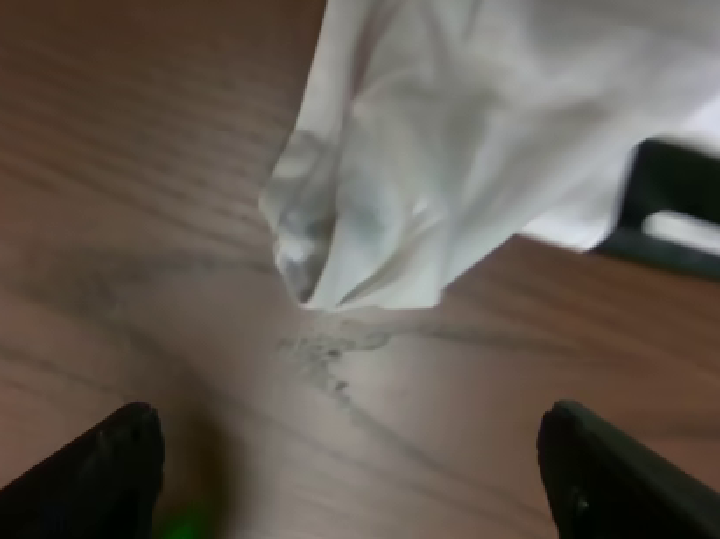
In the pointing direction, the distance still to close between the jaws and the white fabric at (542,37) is 9.6 centimeters.
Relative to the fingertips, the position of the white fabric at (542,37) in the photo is higher.
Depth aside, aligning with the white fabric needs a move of 5.4 centimeters to the right and 5.1 centimeters up.
